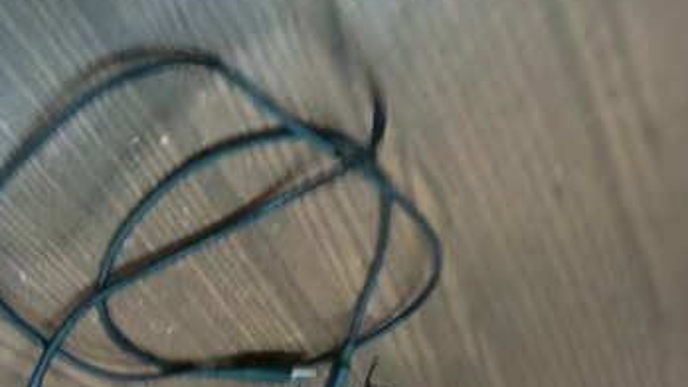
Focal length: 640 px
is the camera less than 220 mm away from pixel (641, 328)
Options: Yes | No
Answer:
No
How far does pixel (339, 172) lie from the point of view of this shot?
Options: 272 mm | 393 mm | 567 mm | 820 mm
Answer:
272 mm
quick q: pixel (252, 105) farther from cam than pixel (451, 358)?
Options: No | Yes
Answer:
No
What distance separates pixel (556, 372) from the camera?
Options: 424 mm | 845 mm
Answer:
424 mm
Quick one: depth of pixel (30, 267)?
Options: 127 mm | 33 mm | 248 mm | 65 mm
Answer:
248 mm
